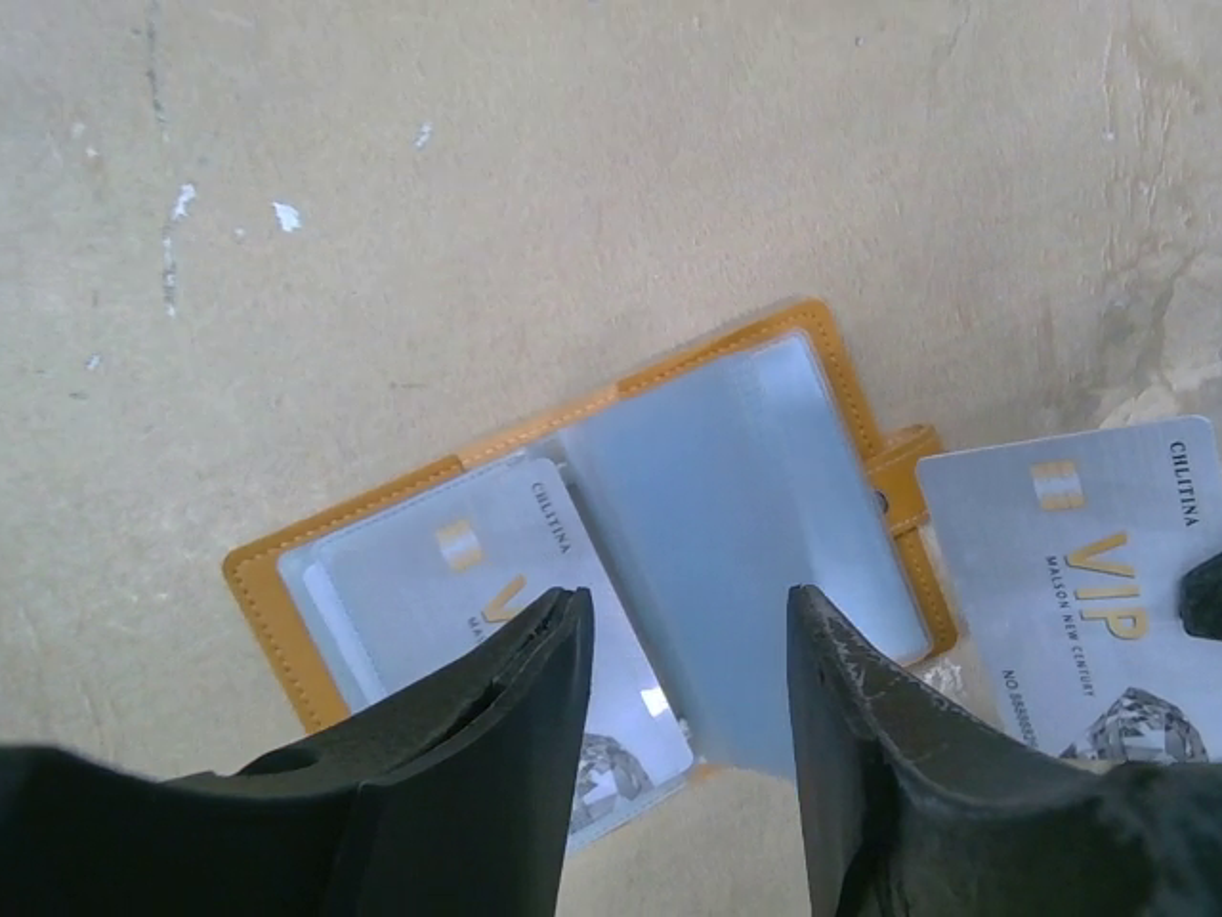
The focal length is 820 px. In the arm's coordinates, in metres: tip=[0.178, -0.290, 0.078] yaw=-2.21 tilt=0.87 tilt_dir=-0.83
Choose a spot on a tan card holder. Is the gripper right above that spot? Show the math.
Tan card holder: pixel (266, 583)
Where the gripper would land: (647, 571)
Offset right in the picture ≈ -0.088 m
Offset up in the picture ≈ -0.002 m
Picture right, in the arm's axes = (cos(yaw), sin(yaw)) = (cos(-2.21), sin(-2.21)) = (-0.597, -0.803)
Picture up, in the arm's axes = (-sin(yaw), cos(yaw)) = (0.803, -0.597)
Move = offset right · picture right + offset up · picture up = -0.088 · (-0.597, -0.803) + (-0.002) · (0.803, -0.597) = (0.051, 0.072) m
Goal = tip + move = (0.178, -0.290) + (0.051, 0.072) = (0.229, -0.218) m
Distance to move = √(0.051² + 0.072²) = 0.088 m
Lined up (within 0.02 m)? 0.088 ≥ 0.02, so no
